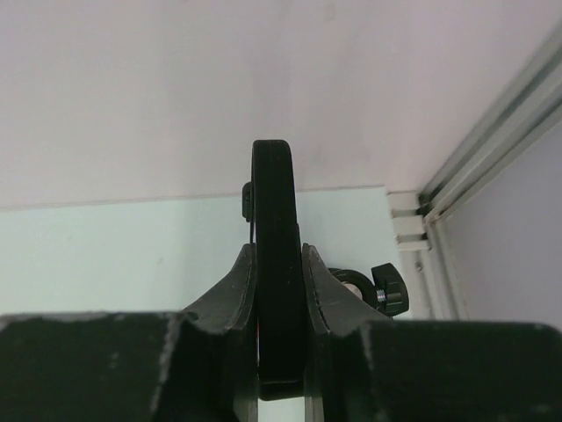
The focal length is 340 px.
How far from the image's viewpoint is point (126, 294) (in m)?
0.334

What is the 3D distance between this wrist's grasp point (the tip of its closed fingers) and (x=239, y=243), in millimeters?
211

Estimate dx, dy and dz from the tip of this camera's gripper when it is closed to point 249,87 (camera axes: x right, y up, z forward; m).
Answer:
(-0.022, 0.101, 0.081)

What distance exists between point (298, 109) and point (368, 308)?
19.8cm

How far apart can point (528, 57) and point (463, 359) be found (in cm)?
26.7

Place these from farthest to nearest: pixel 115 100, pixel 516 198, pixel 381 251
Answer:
1. pixel 381 251
2. pixel 516 198
3. pixel 115 100

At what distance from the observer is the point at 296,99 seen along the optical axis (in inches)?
9.63

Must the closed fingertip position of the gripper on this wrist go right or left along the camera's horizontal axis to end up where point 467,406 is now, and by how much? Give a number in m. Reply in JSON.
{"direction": "right", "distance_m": 0.017}

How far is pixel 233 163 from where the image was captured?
1.030 feet

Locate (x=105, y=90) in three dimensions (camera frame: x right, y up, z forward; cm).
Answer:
(-11.7, 8.0, 22.2)

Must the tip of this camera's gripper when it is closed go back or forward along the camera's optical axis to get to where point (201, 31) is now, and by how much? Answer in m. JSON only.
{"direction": "forward", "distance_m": 0.040}

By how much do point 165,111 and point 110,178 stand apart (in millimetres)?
114

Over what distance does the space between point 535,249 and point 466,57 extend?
15.2cm

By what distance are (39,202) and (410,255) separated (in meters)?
0.396

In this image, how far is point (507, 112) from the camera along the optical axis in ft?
0.844

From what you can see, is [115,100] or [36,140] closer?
[115,100]

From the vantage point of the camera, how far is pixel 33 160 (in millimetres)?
282

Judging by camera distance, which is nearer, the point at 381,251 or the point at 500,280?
the point at 500,280

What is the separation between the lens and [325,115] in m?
0.262

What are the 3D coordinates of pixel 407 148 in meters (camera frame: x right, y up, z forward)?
(0.112, 0.060, 0.314)

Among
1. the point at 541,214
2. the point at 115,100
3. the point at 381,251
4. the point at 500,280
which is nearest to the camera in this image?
the point at 115,100

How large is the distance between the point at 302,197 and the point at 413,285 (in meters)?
0.150

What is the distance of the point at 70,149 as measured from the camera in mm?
274

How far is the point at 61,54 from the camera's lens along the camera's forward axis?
195 mm

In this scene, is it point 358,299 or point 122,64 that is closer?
point 358,299

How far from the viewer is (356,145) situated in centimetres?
30.4

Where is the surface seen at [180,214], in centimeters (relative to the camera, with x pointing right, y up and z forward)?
(-11.1, -0.1, 36.6)
